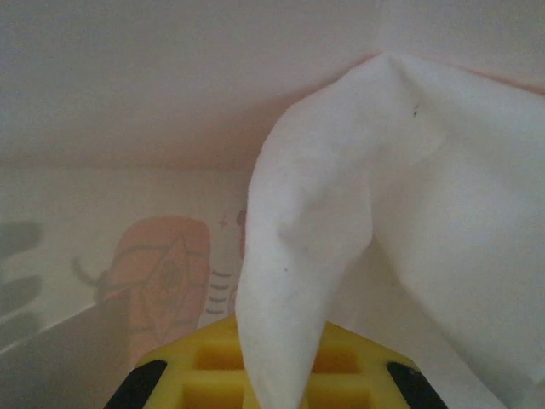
### What's the distance to the surface at column 411, row 377 from the camera position? (in m)
0.059 m

### Say the depth of the surface at column 227, row 325. (in m)
0.078 m

### Checking: how far is the surface at column 189, row 356 from my camera right now? (in m)
0.066 m

### camera to the surface at column 380, row 359 distance pls
(in m)
0.065 m

### How far apart, point to point, are the surface at column 380, row 359 and the surface at column 411, row 377? (in m)
0.007 m

### Compute the depth of the surface at column 163, row 369 in camera coordinates. (in m)
0.061 m

### How far into the scene is the surface at column 215, row 388, counting from the camera? (in m)
0.058 m

### The surface at column 180, row 365 — depth? (in m)
0.063 m

